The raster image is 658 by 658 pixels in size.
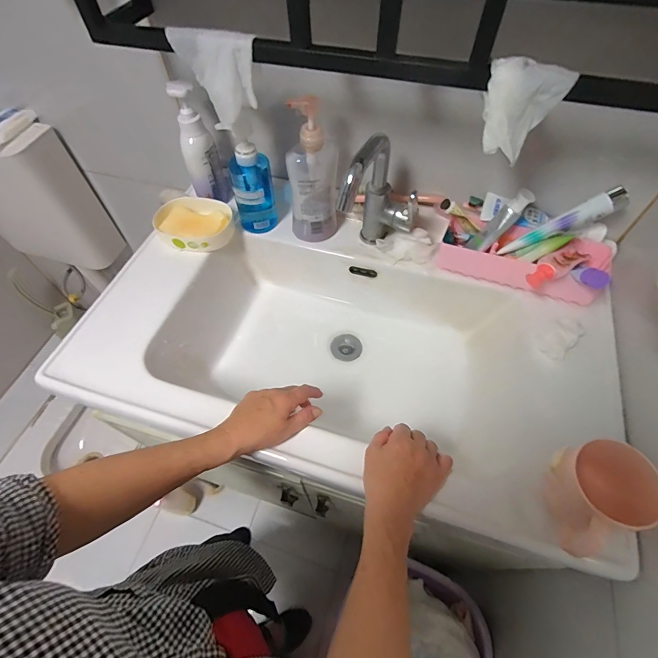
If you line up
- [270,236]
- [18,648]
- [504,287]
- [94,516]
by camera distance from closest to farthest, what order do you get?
1. [18,648]
2. [94,516]
3. [504,287]
4. [270,236]

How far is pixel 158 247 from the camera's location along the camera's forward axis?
674 mm

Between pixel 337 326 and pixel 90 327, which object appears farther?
pixel 337 326

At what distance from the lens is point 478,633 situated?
692mm

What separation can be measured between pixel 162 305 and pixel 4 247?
1207mm

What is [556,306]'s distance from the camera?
0.601m

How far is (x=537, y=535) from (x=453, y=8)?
67.7 cm

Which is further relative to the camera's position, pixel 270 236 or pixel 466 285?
pixel 270 236

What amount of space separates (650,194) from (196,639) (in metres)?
0.763

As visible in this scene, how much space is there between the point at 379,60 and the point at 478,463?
53.7cm

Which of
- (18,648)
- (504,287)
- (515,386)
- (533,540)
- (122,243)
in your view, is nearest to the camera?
(18,648)

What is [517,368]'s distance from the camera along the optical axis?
0.556 m

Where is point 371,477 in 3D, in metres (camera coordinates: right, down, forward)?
(0.047, 0.164, 0.411)

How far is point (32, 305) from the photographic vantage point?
4.963 feet

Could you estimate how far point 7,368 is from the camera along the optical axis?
1.532 m

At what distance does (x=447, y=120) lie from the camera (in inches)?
22.24

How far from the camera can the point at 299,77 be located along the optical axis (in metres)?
0.551

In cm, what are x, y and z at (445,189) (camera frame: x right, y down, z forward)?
(20.4, -24.4, 65.2)

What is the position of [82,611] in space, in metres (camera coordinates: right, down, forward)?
(-0.153, 0.175, 0.231)

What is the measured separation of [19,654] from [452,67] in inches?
22.71

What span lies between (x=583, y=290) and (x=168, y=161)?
971 millimetres

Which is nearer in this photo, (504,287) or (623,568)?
(623,568)

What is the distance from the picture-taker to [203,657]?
0.287 metres
